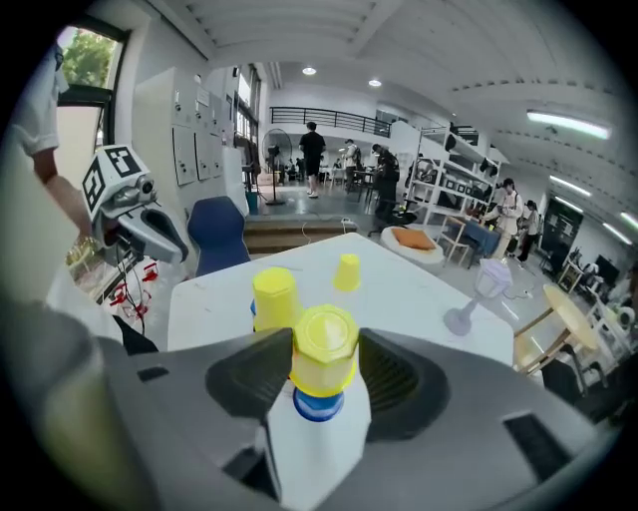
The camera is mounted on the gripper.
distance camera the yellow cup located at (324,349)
~0.09 m

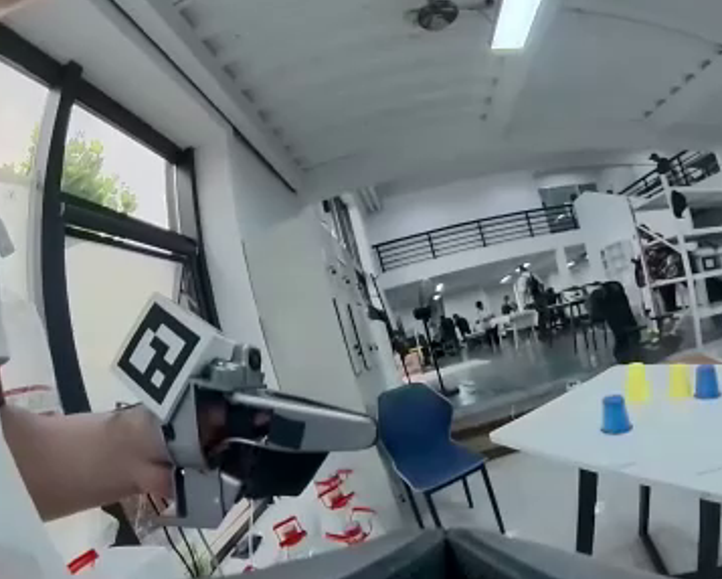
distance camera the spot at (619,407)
~0.45 m

